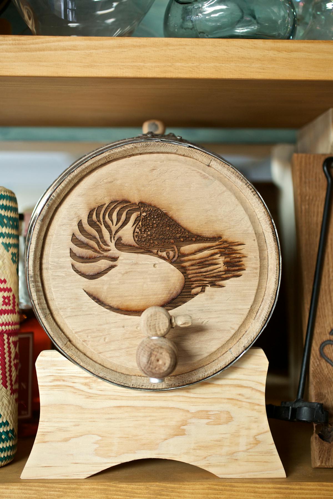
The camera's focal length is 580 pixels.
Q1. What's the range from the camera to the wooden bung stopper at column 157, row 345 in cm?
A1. 42 centimetres

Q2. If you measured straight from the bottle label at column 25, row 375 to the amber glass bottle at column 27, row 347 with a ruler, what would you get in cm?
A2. 3 centimetres

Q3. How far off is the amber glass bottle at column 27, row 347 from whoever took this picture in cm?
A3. 56 centimetres

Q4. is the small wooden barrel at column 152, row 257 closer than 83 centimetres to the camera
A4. yes

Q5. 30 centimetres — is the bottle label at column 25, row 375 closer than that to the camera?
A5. no

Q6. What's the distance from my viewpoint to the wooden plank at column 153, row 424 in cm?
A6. 46 centimetres

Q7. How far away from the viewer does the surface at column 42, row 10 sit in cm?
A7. 48 centimetres

